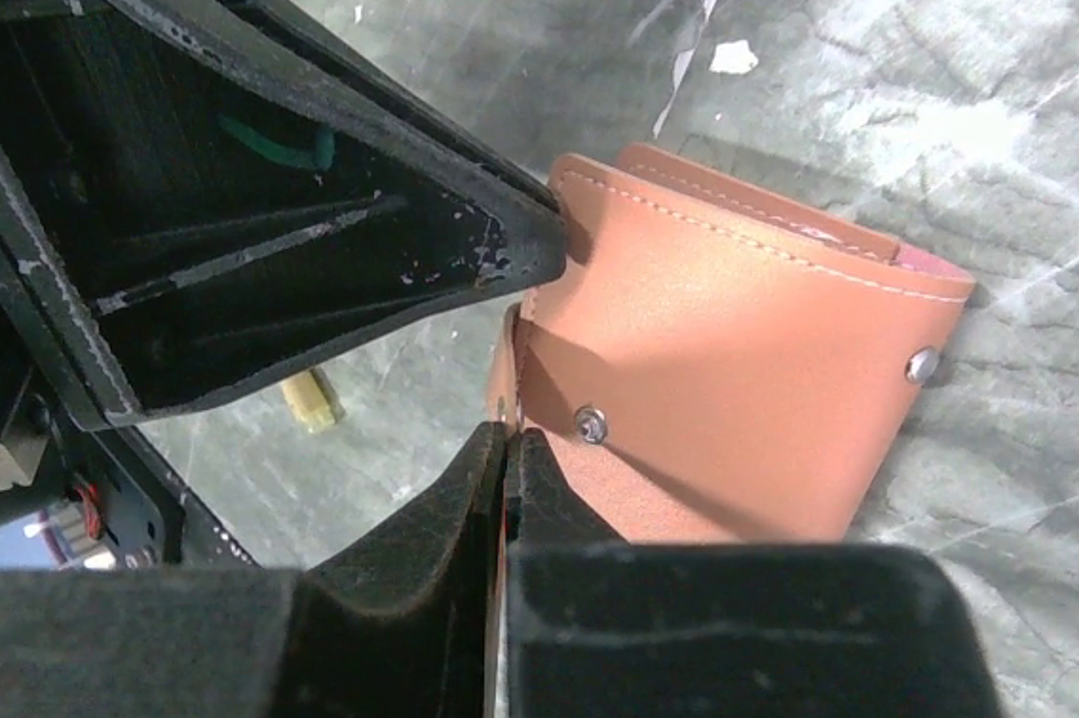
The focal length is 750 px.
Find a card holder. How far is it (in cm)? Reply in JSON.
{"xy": [726, 356], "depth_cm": 13.7}
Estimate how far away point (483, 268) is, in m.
0.138
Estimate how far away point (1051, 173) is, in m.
0.117
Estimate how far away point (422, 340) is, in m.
0.215
